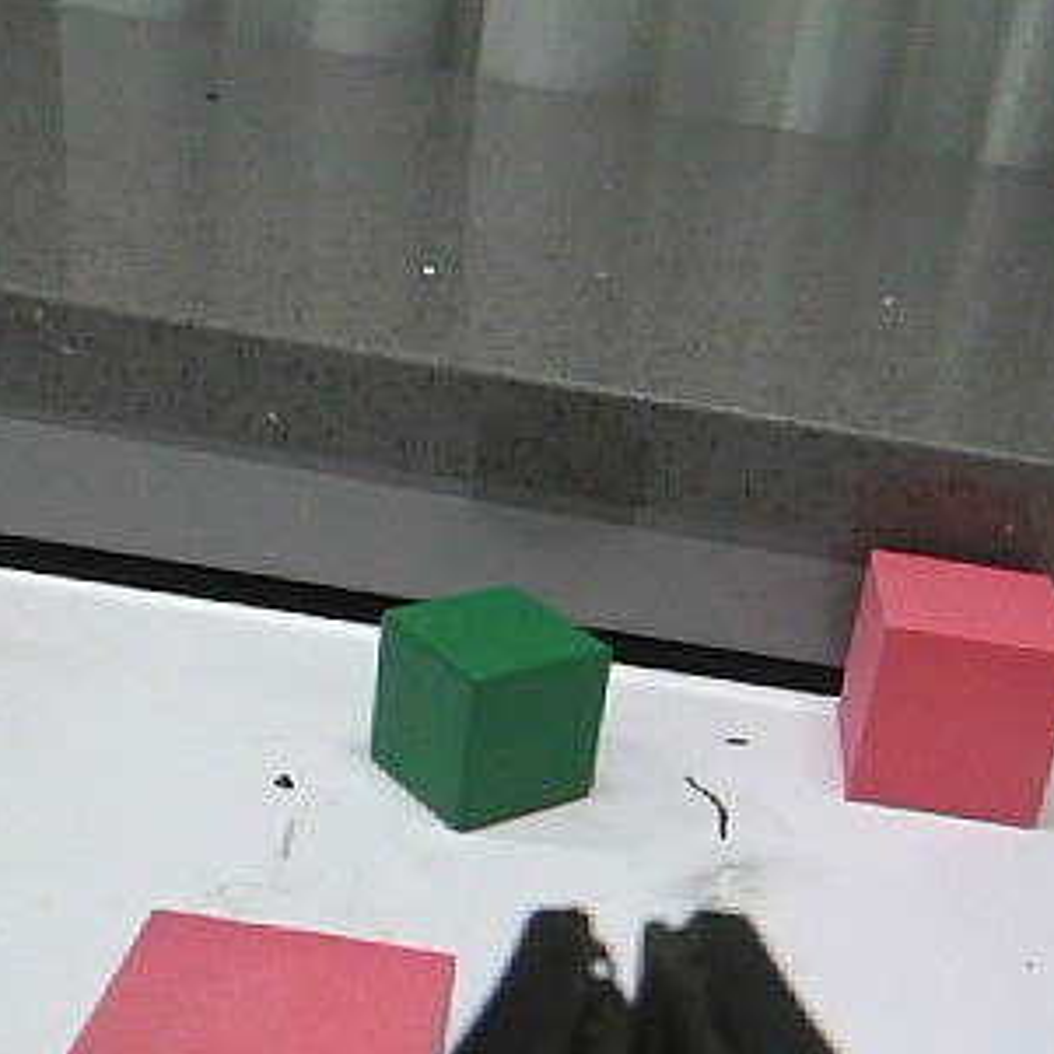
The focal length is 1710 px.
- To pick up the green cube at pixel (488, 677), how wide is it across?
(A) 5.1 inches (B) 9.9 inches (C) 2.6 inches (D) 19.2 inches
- C
